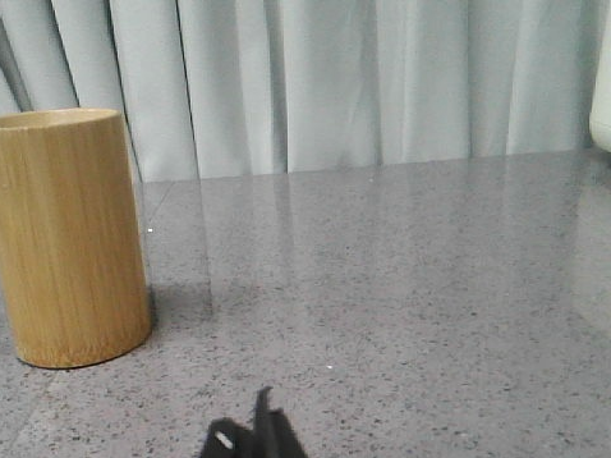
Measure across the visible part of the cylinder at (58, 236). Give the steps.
Actual size ≈ 14.9 cm
Endpoints: (41, 111), (77, 366)
Size in the image = √((77 − 41)² + (366 − 111)²) = 258 px
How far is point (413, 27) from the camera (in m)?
0.675
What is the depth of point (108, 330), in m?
0.347
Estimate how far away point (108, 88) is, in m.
0.729
